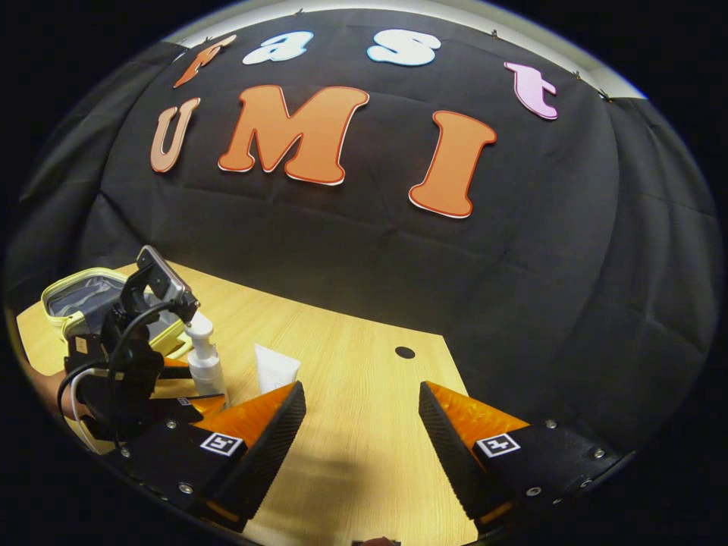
Let me know the depth of the tube @ column 274, row 368.
25.2 centimetres
need distance the pump bottle @ column 206, row 364 to the surface at column 401, row 153
57.9 centimetres
Checking: how far is the surface at column 239, row 141 from the surface at column 261, row 218?
25.9 centimetres
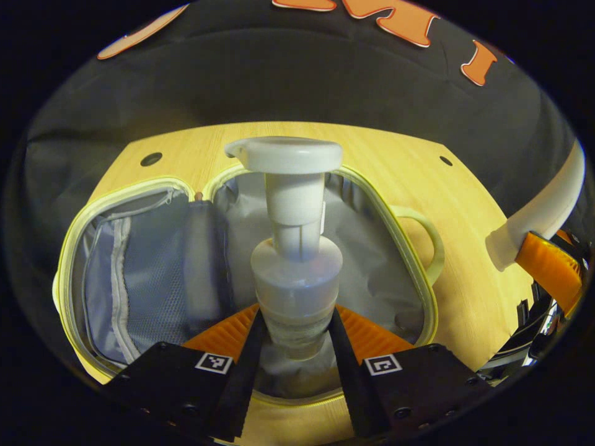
Let me know the depth of the pump bottle @ column 296, row 279.
8.2 centimetres
need distance the pump bottle @ column 296, row 279 to the wooden table @ column 460, row 204
50.5 centimetres
Checking: how far is the surface at column 462, row 192 from the surface at column 192, row 176?
65.9 centimetres
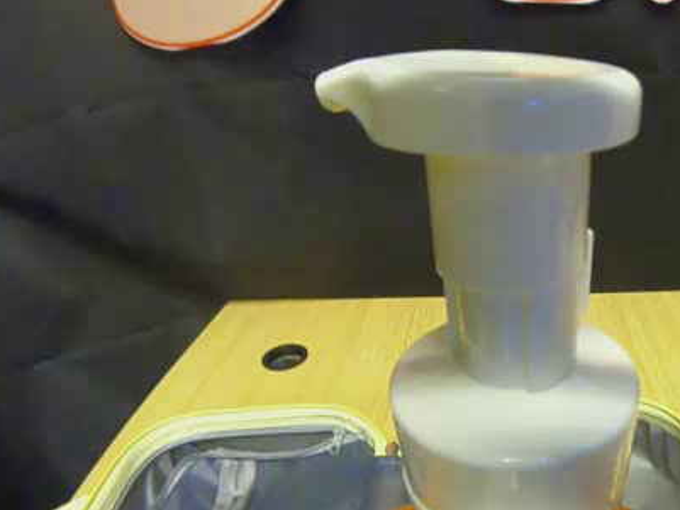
Let me know the depth of the tall white foam-pump bottle @ column 504, row 349.
8.1 centimetres
need distance the surface at column 228, row 127 to the tall white foam-pump bottle @ column 504, row 349
58.0 centimetres
Checking: how far is the surface at column 473, row 307 from the surface at column 545, row 295?
1.1 centimetres
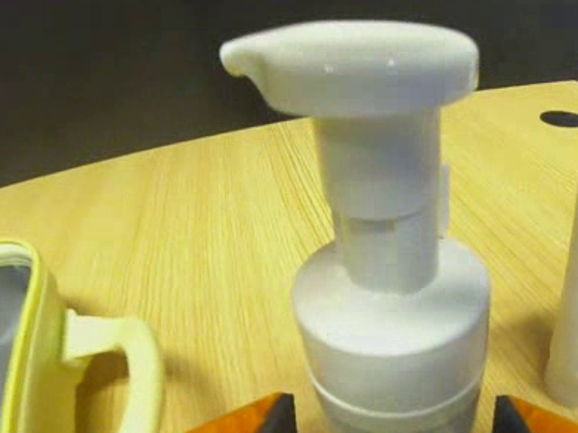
Let me know the depth of the white pump bottle @ column 388, row 294.
9.5 centimetres
need distance the surface at column 444, row 421 to the white pump bottle @ column 388, row 294
4.5 centimetres
Checking: how far is the surface at column 413, row 243 from the surface at column 172, row 28?
44.1 centimetres
